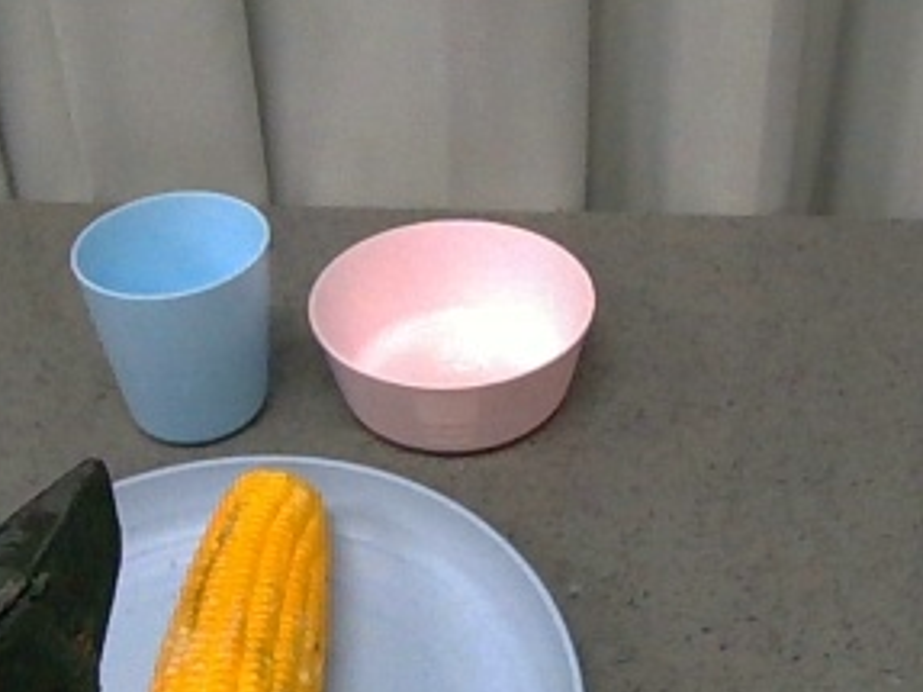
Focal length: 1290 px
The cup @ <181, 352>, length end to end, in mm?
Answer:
102 millimeters
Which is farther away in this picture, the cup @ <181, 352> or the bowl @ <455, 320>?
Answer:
the bowl
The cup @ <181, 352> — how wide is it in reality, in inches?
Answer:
2.6 inches
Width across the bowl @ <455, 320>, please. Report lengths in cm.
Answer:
11.2 centimeters
